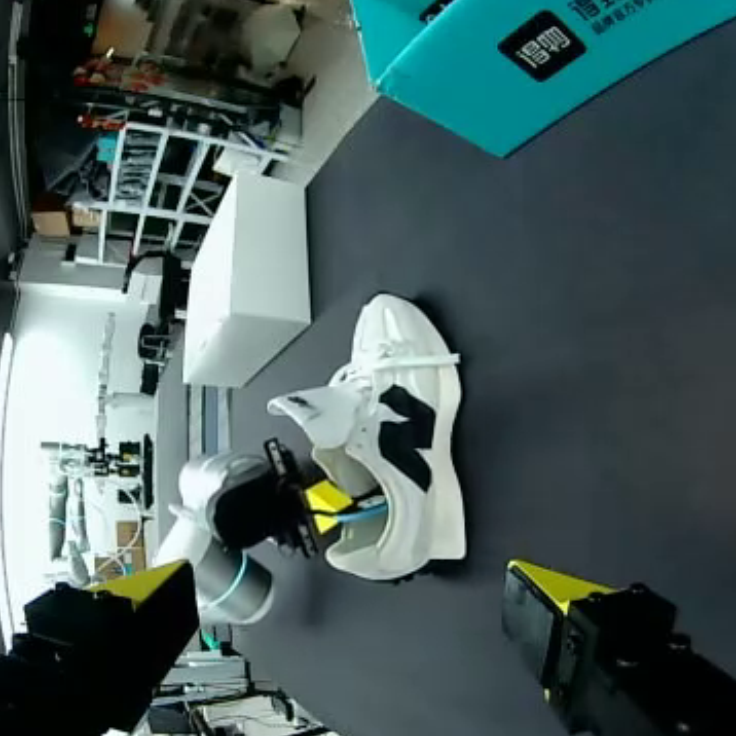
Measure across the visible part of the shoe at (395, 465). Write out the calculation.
True span ≈ 21.0 cm
Edge pixels: (352, 355), (432, 557)
Span in the image = √((432 − 352)² + (557 − 355)²) = 217 px
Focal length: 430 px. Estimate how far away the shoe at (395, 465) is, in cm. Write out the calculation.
Depth = focal length × true span / span in the image = 430 × 21.0 / 217 = 41.6 cm
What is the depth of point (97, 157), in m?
2.721
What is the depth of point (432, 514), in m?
0.378
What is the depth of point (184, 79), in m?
2.599
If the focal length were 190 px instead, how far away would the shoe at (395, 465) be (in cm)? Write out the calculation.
Depth = focal length × true span / span in the image = 190 × 21.0 / 217 = 18.4 cm
